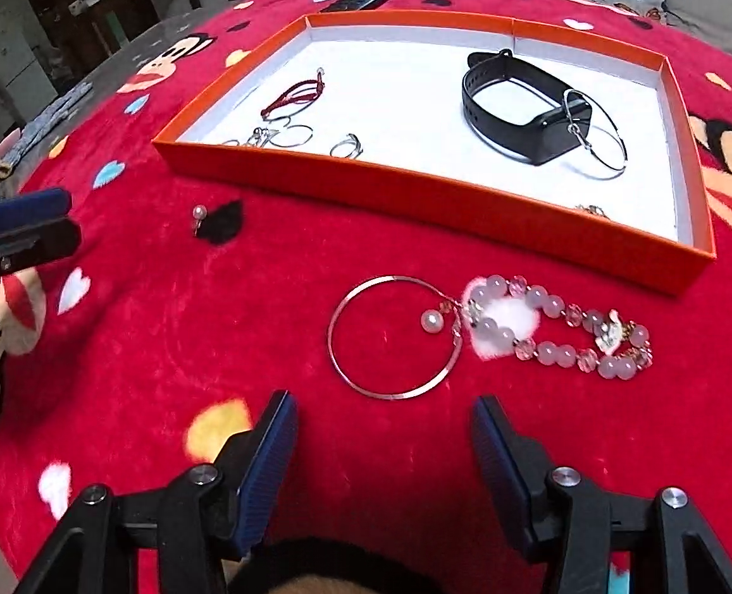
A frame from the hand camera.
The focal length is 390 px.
Can you measure the spot at pixel x=323, y=272 to the spot at pixel x=143, y=423 (mm)? Use a full sentence.
Answer:
The straight-line distance between the spot at pixel x=323, y=272 and the spot at pixel x=143, y=423 is 102 mm.
What is the direct line distance between the spot at pixel x=327, y=481 and the spot at pixel x=562, y=38 (mm)? Use a full sentence.
Answer:
The segment joining the spot at pixel x=327, y=481 and the spot at pixel x=562, y=38 has a length of 299 mm.
Can you measure the spot at pixel x=173, y=421 to the spot at pixel x=350, y=115 (mm)? Use a full sentence.
Answer:
The direct distance between the spot at pixel x=173, y=421 and the spot at pixel x=350, y=115 works out to 192 mm.
Say the depth of the spot at pixel x=143, y=423. In mm, please. Use a full sentence.
Answer:
The camera is separated from the spot at pixel x=143, y=423 by 139 mm.
In this image, which is closer: the spot at pixel x=350, y=115 or the spot at pixel x=173, y=421? Use a full sentence.
Answer:
Of the spot at pixel x=350, y=115 and the spot at pixel x=173, y=421, nearest the camera position is the spot at pixel x=173, y=421.
Between the spot at pixel x=562, y=38 and the spot at pixel x=404, y=400, what's closest to the camera? Use a full sentence.
Answer:
Between the spot at pixel x=562, y=38 and the spot at pixel x=404, y=400, the one more in the foreground is the spot at pixel x=404, y=400.
Tell me how far into the scene the spot at pixel x=327, y=481 sits, measured from the camera. In mm, please. Use a full sentence.
Answer:
The estimated depth of the spot at pixel x=327, y=481 from the camera is 118 mm.
